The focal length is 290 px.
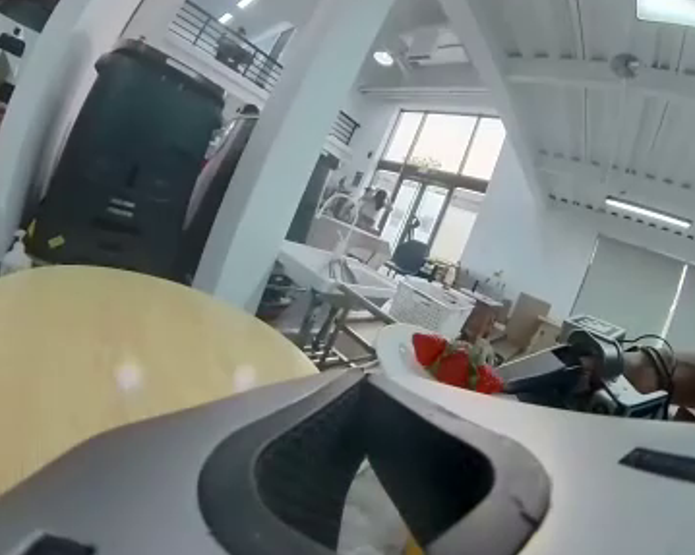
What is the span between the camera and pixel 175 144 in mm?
890

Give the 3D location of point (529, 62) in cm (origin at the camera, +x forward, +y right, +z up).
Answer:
(167.3, 145.5, 167.6)

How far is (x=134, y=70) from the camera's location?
687 mm

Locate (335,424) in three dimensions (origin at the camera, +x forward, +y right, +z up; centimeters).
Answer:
(9.6, -0.4, -4.9)

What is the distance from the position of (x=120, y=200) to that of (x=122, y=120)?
0.264 meters

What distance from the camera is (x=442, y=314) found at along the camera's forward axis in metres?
1.060

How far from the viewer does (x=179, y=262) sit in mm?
1116

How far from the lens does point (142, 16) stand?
1200 millimetres

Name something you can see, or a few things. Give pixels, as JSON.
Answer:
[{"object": "wooden table", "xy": [76, 364]}]

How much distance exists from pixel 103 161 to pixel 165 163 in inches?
8.28

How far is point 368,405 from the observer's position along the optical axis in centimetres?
10.5

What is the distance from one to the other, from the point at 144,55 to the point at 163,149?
32.7cm

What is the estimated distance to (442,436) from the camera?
0.074 meters

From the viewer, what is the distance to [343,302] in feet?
3.362

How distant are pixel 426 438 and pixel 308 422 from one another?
34mm
